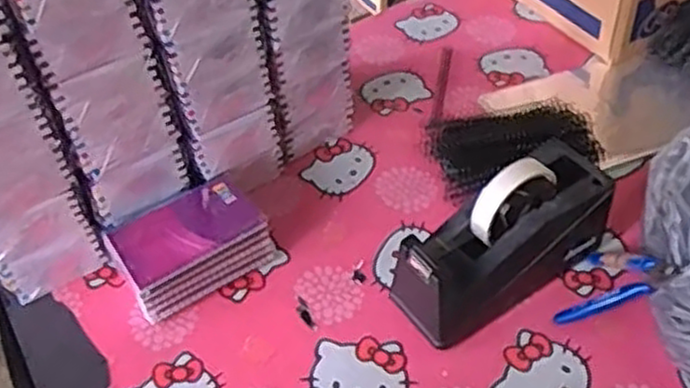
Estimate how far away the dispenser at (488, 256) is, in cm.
67.5
